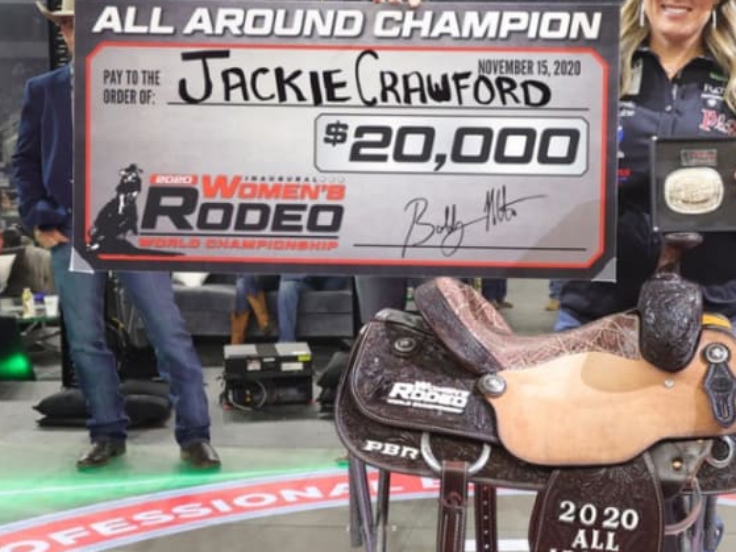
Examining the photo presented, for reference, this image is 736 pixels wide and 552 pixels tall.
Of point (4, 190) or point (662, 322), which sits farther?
point (4, 190)

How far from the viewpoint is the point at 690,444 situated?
1.31 metres

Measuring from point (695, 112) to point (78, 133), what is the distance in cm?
102

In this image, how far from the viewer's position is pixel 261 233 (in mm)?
1727

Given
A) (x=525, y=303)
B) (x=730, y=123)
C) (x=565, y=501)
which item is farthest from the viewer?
(x=525, y=303)

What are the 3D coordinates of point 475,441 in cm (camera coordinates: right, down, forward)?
(15, 23, 138)

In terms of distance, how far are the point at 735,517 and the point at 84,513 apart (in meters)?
2.09

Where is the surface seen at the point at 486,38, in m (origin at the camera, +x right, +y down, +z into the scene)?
(0.19, -0.39, 1.66)

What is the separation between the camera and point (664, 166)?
1.44 metres

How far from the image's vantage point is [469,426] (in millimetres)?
1372

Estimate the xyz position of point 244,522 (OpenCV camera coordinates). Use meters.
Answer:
(-0.38, 0.77, 3.25)

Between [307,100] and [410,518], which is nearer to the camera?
[307,100]

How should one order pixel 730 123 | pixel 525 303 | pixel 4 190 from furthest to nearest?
pixel 4 190 > pixel 525 303 > pixel 730 123

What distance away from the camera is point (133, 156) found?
175 cm

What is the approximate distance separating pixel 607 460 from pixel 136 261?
869 millimetres

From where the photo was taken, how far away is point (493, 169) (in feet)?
5.46

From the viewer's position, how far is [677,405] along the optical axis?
4.37ft

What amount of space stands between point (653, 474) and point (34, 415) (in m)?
4.02

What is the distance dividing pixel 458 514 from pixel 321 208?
1.93 feet

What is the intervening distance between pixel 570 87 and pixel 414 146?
0.28m

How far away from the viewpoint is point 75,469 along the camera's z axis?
12.9 ft

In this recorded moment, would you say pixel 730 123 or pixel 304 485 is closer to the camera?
pixel 730 123

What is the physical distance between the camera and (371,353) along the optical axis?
150cm
